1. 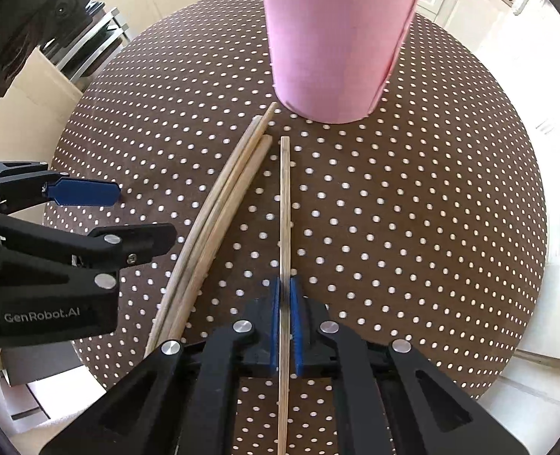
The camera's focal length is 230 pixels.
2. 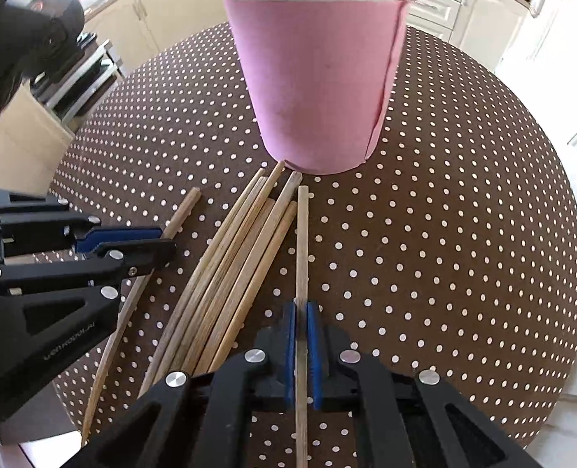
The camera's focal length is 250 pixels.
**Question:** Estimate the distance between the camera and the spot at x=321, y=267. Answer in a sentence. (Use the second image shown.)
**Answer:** The z-distance from the camera to the spot at x=321, y=267 is 13.8 cm.

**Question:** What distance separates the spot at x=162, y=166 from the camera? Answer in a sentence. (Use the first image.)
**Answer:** Measured from the camera, the spot at x=162, y=166 is 14.4 cm away.

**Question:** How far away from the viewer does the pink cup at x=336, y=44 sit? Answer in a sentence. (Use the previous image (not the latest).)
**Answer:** The estimated depth of the pink cup at x=336, y=44 from the camera is 8.3 cm.

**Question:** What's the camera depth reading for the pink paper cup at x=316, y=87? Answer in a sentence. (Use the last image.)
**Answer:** The pink paper cup at x=316, y=87 is at a depth of 9.5 cm.

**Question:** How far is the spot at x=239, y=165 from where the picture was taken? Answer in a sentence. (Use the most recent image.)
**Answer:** Measured from the camera, the spot at x=239, y=165 is 16.0 cm away.

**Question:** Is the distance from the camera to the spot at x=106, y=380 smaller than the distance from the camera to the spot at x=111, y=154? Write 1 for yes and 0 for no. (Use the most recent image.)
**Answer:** 1

